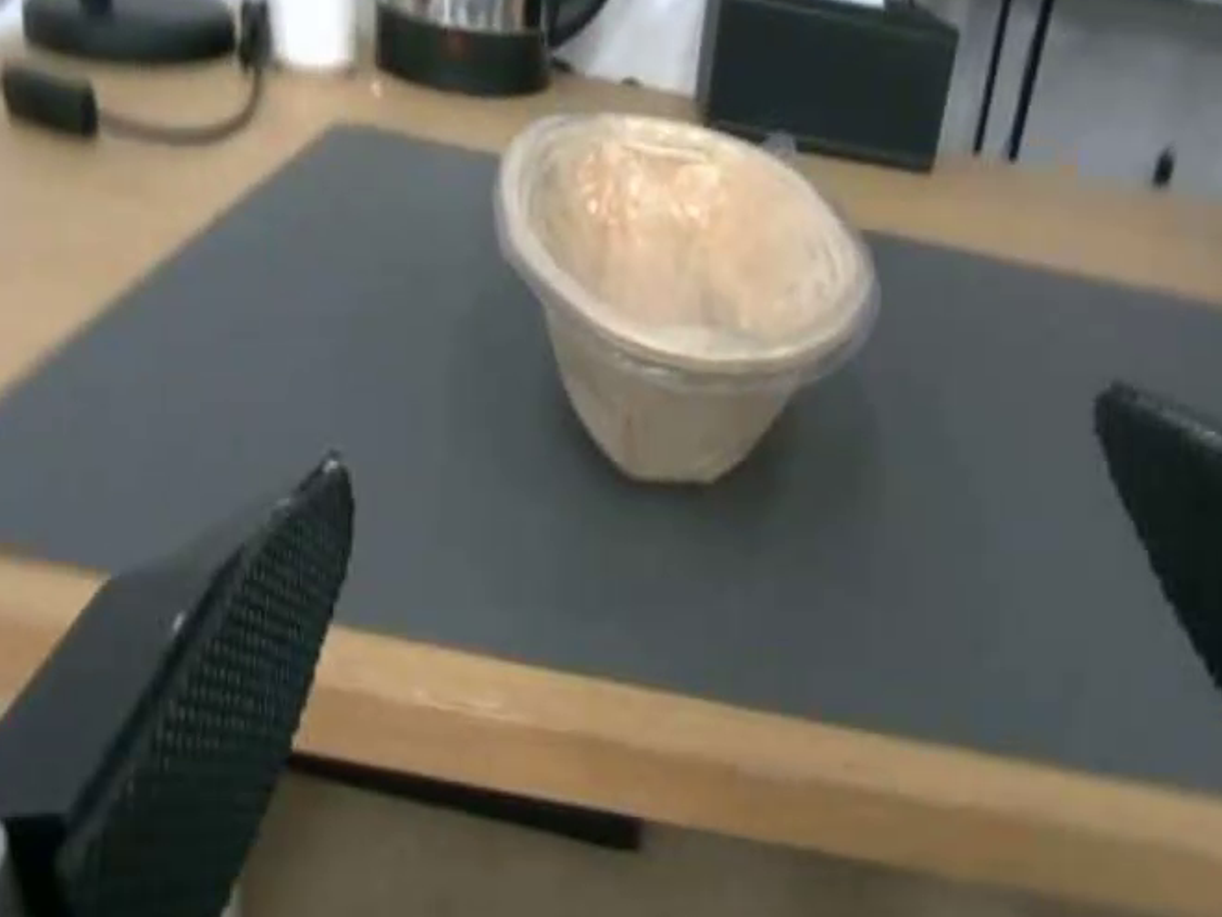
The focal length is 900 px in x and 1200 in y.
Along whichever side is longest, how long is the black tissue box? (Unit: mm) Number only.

199

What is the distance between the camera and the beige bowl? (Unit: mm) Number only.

403

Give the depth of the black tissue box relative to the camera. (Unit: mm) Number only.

711

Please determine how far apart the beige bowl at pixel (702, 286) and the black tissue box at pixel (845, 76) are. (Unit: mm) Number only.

367

